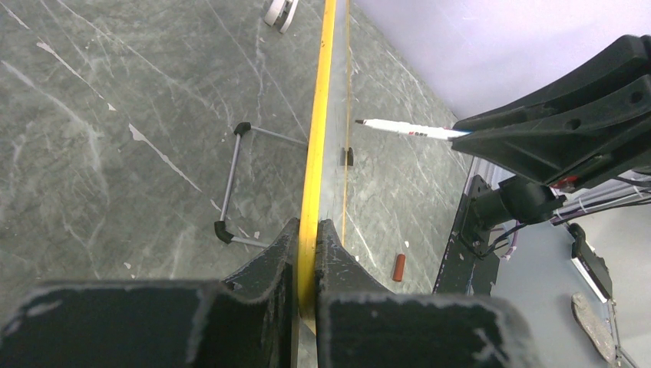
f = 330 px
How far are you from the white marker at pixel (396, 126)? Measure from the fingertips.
roughly 15.2 centimetres
